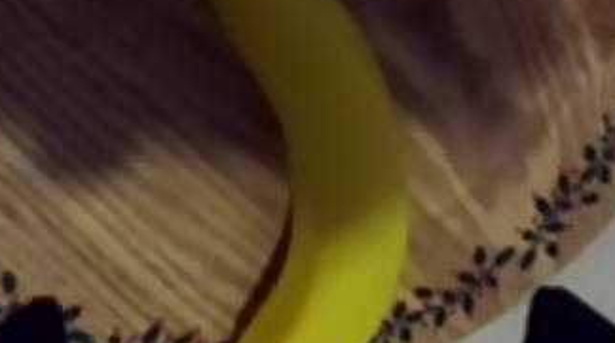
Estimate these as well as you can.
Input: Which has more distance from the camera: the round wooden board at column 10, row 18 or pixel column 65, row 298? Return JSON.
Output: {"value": "pixel column 65, row 298"}
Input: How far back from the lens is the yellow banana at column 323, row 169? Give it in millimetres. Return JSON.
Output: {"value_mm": 184}
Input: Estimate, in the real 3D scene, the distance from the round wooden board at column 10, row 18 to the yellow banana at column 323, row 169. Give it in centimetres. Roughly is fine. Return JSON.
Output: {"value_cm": 9}
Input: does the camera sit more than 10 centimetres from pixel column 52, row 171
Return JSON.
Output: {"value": true}
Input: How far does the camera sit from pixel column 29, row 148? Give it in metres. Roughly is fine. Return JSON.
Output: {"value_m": 0.20}
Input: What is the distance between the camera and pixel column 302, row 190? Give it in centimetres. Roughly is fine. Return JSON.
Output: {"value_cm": 19}
